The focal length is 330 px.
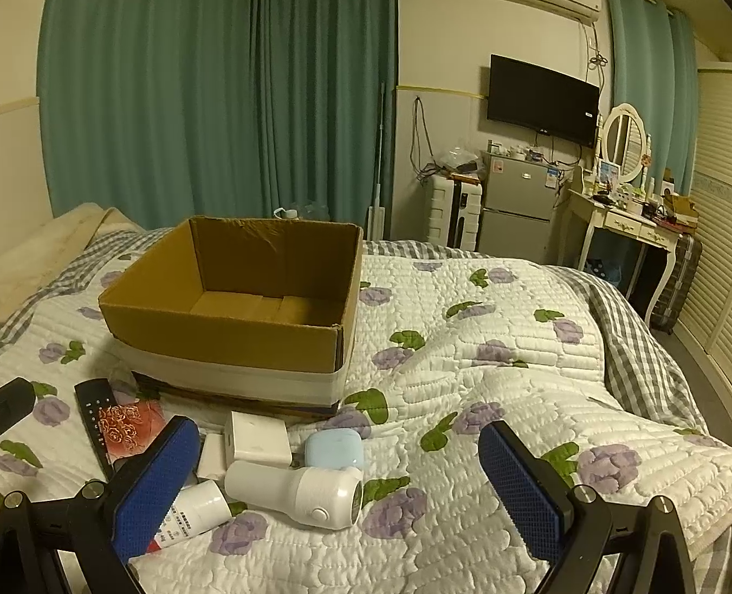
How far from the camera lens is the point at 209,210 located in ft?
5.347

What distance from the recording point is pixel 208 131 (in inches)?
57.80

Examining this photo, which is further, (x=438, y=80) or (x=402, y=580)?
(x=438, y=80)

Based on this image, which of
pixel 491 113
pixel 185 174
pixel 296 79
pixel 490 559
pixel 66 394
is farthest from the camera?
pixel 296 79

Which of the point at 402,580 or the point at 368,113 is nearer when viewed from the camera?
the point at 402,580

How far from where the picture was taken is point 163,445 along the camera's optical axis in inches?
2.92

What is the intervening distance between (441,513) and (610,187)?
6.797ft

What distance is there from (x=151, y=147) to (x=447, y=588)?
158.5 cm

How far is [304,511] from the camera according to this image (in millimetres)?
176

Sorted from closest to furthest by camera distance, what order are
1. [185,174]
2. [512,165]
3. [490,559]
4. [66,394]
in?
1. [490,559]
2. [66,394]
3. [185,174]
4. [512,165]

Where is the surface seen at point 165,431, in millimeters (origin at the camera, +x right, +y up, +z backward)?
(-61, -40, -82)

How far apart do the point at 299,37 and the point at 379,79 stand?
62.0cm

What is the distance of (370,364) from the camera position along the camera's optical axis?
347 mm

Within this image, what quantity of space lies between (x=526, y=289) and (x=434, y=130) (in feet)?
5.734

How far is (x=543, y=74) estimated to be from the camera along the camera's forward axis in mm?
1456

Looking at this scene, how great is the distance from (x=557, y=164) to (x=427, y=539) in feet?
7.141

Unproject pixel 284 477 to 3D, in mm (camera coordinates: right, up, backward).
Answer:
(-53, -120, -194)

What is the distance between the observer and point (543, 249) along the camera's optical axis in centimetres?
169.2

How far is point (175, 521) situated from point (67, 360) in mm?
254

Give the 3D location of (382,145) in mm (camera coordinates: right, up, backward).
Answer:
(120, 973, -1988)

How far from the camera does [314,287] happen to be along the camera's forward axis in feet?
1.338

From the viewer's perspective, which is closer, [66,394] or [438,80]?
[66,394]

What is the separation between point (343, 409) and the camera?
0.283 meters
